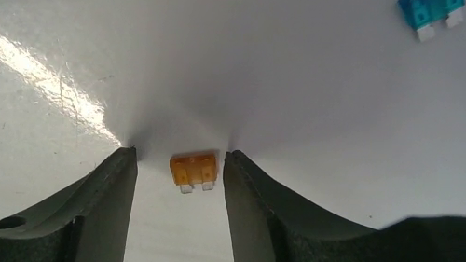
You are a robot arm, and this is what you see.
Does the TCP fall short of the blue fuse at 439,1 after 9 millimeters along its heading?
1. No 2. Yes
2
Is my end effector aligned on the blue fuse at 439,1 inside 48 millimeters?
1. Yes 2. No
2
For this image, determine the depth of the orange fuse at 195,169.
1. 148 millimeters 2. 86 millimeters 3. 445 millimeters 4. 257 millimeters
1
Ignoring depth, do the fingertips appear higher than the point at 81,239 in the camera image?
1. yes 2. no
1
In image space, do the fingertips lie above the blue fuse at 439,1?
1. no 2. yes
1
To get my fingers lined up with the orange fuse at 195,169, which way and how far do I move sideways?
9 millimeters right
